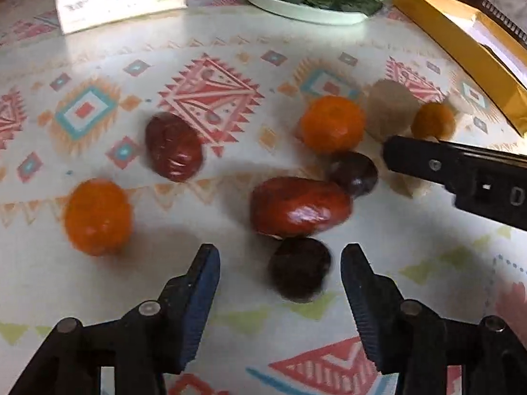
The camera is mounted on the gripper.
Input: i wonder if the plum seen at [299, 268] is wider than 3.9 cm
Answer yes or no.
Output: No.
